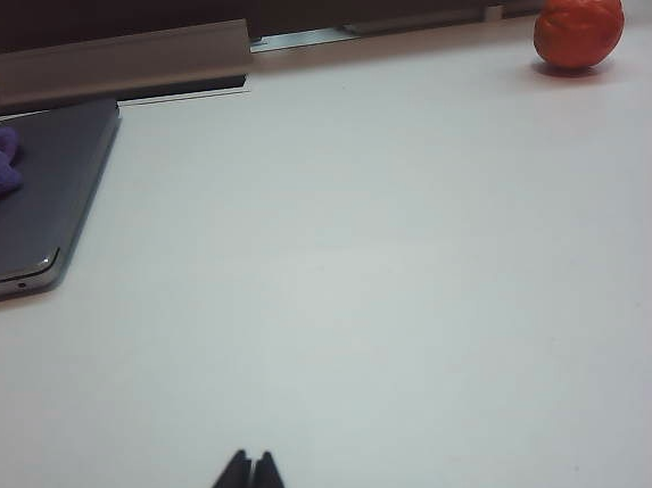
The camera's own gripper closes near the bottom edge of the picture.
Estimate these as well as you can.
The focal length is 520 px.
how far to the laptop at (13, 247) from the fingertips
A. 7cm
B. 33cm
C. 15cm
B
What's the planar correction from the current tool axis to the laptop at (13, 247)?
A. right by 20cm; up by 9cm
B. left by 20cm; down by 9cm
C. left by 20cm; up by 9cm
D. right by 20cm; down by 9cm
B
